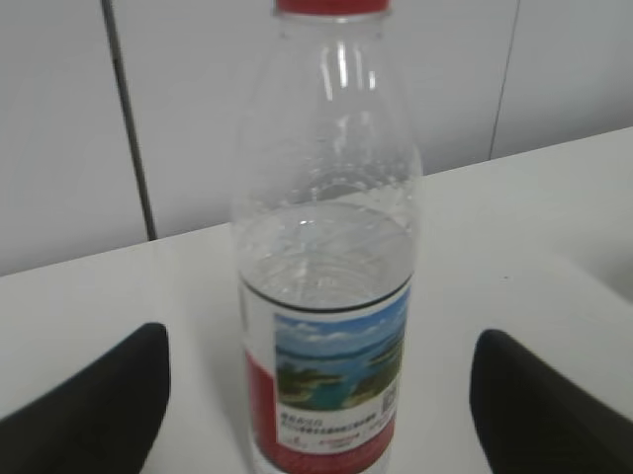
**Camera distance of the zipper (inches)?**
Not in this picture

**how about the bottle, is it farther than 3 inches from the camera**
Yes

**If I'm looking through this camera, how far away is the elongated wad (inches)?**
Not in view

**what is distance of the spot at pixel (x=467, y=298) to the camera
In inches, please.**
Approx. 13.4 inches

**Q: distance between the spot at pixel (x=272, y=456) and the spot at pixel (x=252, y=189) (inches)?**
Approx. 11.6 inches

